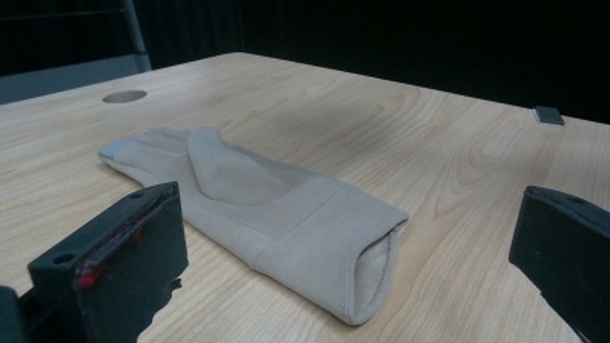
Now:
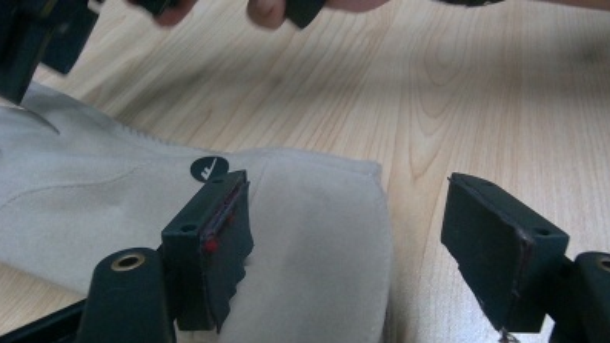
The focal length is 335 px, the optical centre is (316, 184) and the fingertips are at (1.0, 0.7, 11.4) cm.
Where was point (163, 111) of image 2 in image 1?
[267, 141]
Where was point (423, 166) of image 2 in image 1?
[445, 210]
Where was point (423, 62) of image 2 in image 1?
[467, 151]
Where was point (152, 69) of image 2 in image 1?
[267, 118]
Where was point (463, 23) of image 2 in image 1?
[509, 135]
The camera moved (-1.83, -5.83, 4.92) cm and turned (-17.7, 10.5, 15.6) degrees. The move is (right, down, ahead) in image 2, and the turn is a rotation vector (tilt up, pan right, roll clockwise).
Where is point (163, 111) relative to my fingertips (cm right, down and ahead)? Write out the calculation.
Match in image 1: (267, 141)
Lens distortion: small
With the camera's turn undone = (267, 141) rotated by (17.7, -10.5, -15.6) degrees = (168, 50)
Disparity in y = 50 - 111 = -61 px
Pixels from centre = 50 - 184 = -134 px
Depth = (focal length * move down - pixels from centre * move ahead) / disparity = (335 * (-5.83) - (-134) * 4.92) / (-61) = (-1953.05 - (-659.28)) / (-61) = -1293.77 / (-61) = 21.2 cm
Right of the camera = (x - centre x) * depth / focal length = (163 - 316) * 21.2 / 335 = -9.7 cm
Down from the camera = (y - centre y) * depth / focal length = (111 - 184) * 21.2 / 335 = -4.6 cm
Offset = (right, down, depth) - fingertips = (-9.7, -4.6, 21.2) - (1.0, 0.7, 11.4) = (-10.7, -5.3, 9.8) cm
Would the fingertips close on that exact spot? no
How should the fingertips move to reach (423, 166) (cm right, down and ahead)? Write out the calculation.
Match in image 1: (445, 210)
Lens distortion: small
With the camera's turn undone = (445, 210) rotated by (17.7, -10.5, -15.6) degrees = (370, 80)
Disparity in y = 80 - 166 = -86 px
Pixels from centre = 80 - 184 = -104 px
Depth = (focal length * move down - pixels from centre * move ahead) / disparity = (335 * (-5.83) - (-104) * 4.92) / (-86) = (-1953.05 - (-511.68)) / (-86) = -1441.37 / (-86) = 16.8 cm
Right of the camera = (x - centre x) * depth / focal length = (423 - 316) * 16.8 / 335 = 5.4 cm
Down from the camera = (y - centre y) * depth / focal length = (166 - 184) * 16.8 / 335 = -0.9 cm
Offset = (right, down, depth) - fingertips = (5.4, -0.9, 16.8) - (1.0, 0.7, 11.4) = (4.4, -1.6, 5.4) cm
Would the fingertips close on that exact spot? no
